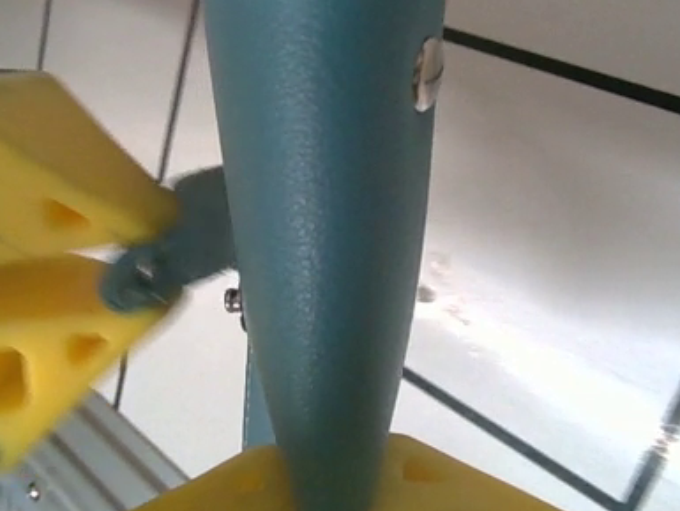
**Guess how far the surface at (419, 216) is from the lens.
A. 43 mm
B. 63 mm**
B.

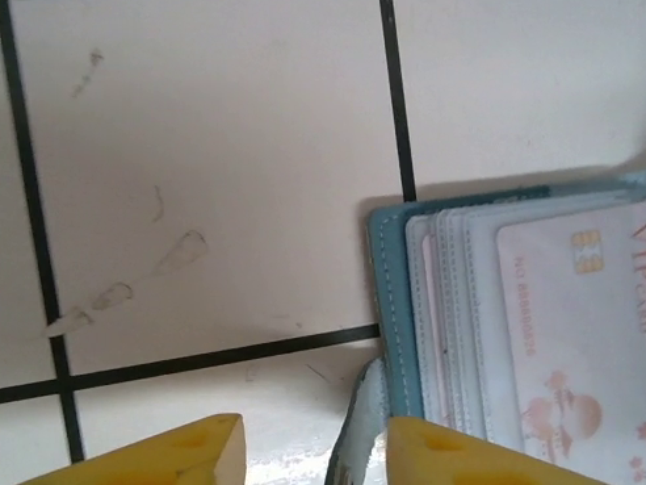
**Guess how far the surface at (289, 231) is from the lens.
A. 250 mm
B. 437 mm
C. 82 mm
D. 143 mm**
D.

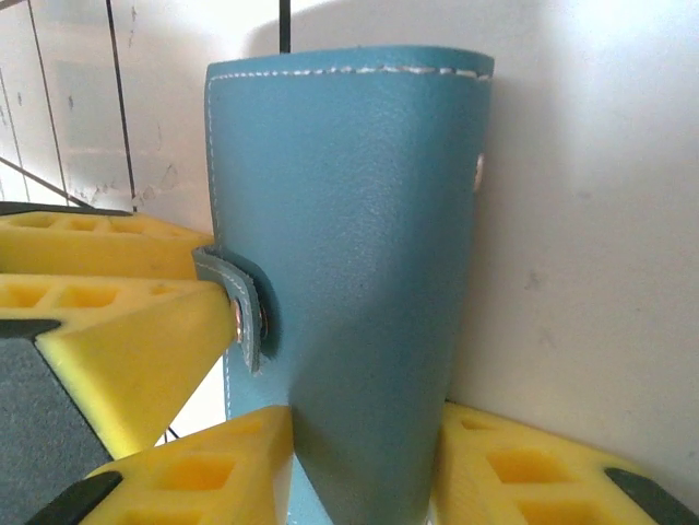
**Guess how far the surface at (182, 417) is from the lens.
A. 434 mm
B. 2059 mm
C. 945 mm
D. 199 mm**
D.

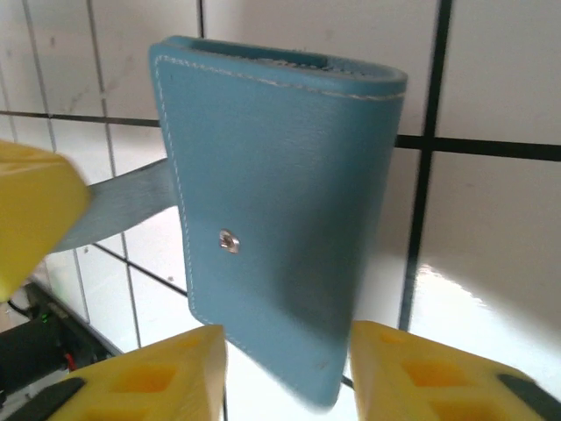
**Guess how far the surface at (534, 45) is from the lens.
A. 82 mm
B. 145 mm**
A.

